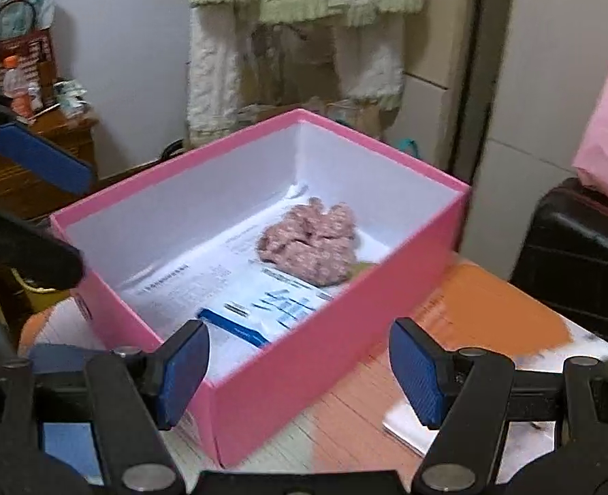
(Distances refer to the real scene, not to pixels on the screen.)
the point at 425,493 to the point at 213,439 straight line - 26.0 cm.
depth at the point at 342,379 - 39.2 cm.
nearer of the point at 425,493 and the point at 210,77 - The point at 425,493.
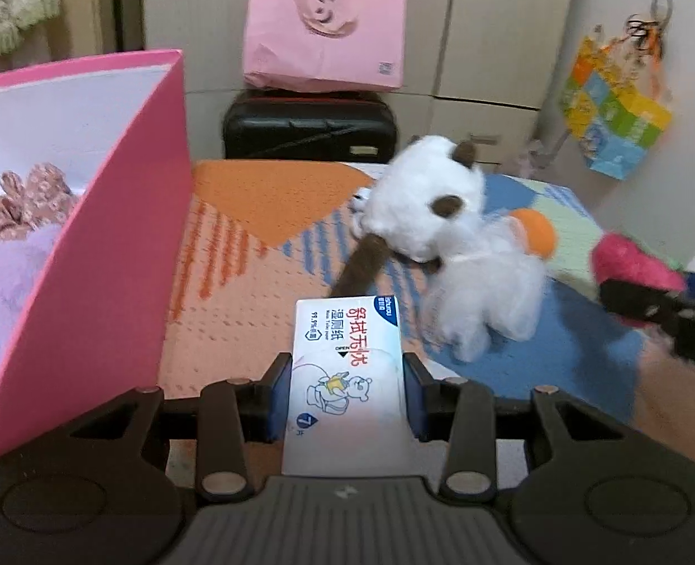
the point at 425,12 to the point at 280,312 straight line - 87.6 cm.
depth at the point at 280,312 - 22.5 cm.
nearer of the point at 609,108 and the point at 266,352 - The point at 266,352.
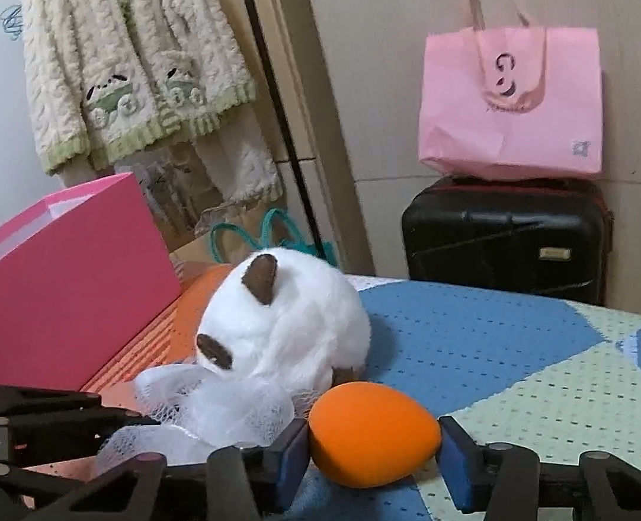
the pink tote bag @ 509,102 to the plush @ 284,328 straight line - 63.4 cm.
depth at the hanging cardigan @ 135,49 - 90.0 cm.
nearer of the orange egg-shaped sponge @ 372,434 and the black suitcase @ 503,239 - The orange egg-shaped sponge.
